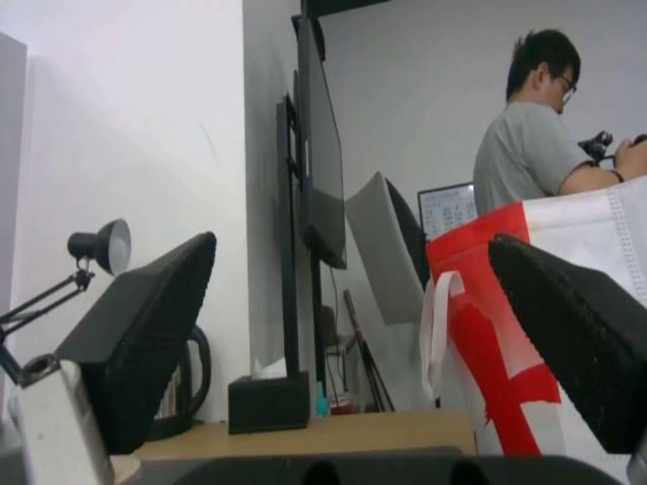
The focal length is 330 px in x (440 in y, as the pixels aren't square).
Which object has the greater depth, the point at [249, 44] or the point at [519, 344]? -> the point at [249, 44]
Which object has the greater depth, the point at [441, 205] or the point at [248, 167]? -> the point at [441, 205]
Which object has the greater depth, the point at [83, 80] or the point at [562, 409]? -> the point at [83, 80]
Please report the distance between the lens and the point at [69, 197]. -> 118.1 cm
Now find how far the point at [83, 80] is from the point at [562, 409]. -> 159.3 cm
